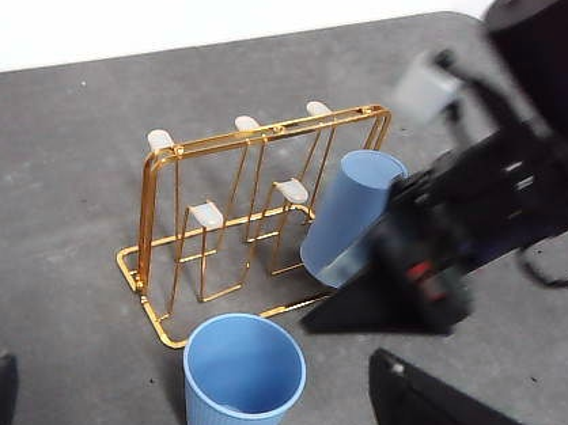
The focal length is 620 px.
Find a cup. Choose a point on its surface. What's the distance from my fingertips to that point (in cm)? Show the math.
Where the fingertips would meet: at (194, 372), depth ≈ 13.3 cm
Cup: at (243, 361), depth ≈ 47.0 cm
Forward = object depth - fingertip depth = 47.0 - 13.3 = 33.7 cm
Right of the fingertips ≈ 3.7 cm
Down from the fingertips ≈ 6.0 cm
Total distance = sqrt(forward^2 + right^2 + down^2) = sqrt(33.7^2 + 3.7^2 + 6.0^2) = 34.4 cm
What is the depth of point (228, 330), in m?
0.45
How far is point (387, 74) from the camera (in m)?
0.92
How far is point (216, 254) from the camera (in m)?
0.64
